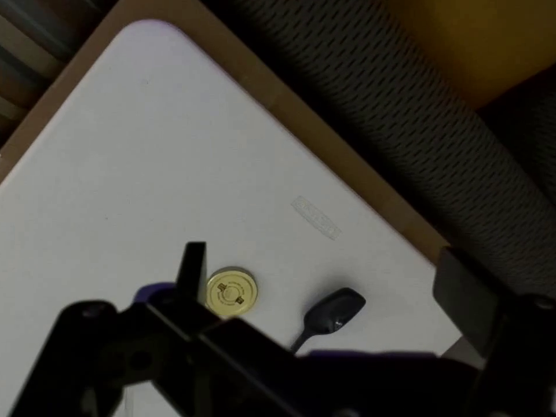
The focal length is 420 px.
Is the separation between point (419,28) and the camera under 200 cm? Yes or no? Yes
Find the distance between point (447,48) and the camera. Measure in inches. 25.0 in
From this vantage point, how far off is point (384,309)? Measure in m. 0.603 m
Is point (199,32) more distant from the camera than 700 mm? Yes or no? No
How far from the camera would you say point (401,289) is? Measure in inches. 23.5 in
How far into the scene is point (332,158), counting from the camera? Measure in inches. 21.5 in
